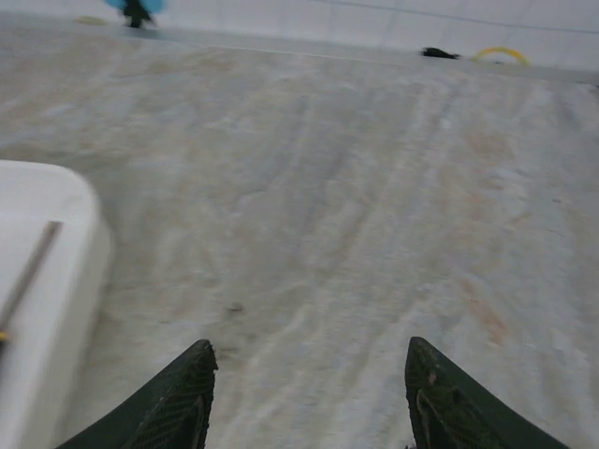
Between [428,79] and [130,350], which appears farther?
[428,79]

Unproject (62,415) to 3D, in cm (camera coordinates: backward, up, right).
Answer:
(-24.6, -13.0, -16.4)

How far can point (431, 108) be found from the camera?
405 millimetres

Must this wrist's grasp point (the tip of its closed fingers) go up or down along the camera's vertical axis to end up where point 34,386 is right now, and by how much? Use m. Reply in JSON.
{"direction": "down", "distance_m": 0.054}

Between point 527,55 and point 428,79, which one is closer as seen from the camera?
point 428,79

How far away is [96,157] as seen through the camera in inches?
13.81

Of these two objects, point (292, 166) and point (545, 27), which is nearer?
point (292, 166)

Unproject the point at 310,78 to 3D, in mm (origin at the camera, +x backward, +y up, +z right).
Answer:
(-417, 168, 8)

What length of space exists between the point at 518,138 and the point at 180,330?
0.39 metres

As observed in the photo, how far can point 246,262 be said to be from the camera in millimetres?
309

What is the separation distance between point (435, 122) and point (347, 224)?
16.5 cm

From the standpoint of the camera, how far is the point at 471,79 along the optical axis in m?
0.43

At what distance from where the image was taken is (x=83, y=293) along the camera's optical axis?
24.6cm

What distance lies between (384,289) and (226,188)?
0.551 feet

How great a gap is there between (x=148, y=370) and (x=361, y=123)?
30.3 centimetres

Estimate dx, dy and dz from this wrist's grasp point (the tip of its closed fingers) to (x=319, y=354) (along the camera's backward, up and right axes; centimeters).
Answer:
(-18.2, -6.3, 1.1)

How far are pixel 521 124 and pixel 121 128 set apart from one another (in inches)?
16.83

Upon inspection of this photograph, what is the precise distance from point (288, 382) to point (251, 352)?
0.04 m

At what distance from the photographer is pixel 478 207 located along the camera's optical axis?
0.35m

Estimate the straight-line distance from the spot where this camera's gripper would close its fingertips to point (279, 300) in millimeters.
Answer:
203

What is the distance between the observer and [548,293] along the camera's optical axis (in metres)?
0.31

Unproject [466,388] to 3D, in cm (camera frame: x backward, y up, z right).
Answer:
(-6.6, -3.0, 3.0)

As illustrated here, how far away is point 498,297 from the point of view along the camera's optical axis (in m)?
0.30

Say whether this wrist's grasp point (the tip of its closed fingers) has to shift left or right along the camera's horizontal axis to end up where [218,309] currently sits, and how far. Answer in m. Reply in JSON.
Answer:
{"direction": "left", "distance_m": 0.069}

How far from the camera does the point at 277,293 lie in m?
0.30

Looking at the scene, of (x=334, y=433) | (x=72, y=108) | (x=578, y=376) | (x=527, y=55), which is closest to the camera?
(x=334, y=433)

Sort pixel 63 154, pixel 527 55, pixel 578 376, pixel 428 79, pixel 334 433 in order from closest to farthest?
pixel 334 433, pixel 578 376, pixel 63 154, pixel 428 79, pixel 527 55
